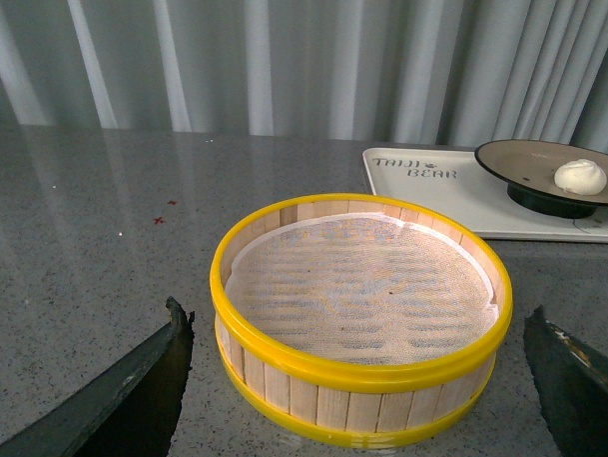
hand lateral shift for the basket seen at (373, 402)	right 2.1 cm
the basket ahead of fingertips along the gripper's pointing direction	6.7 cm
